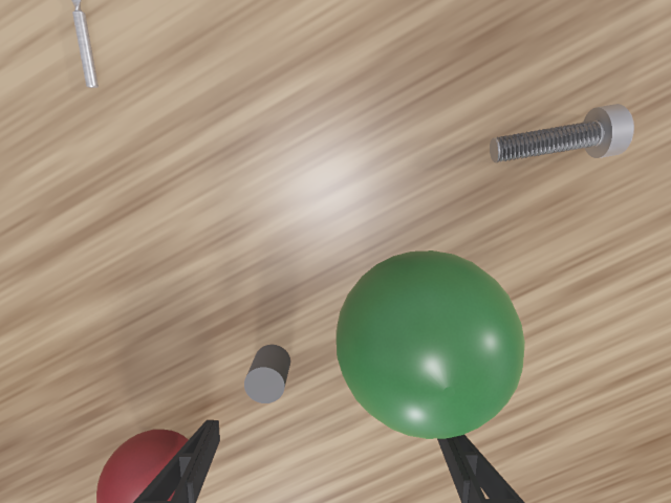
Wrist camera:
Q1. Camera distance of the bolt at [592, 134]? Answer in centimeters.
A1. Close to 14.9 centimeters.

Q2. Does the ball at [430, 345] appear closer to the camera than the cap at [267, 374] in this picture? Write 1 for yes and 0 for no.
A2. 1

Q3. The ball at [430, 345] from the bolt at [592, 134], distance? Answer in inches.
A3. ~4.1 inches

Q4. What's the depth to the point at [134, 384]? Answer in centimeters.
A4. I'd estimate 19.2 centimeters.

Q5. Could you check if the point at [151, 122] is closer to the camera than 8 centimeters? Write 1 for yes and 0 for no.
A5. 0

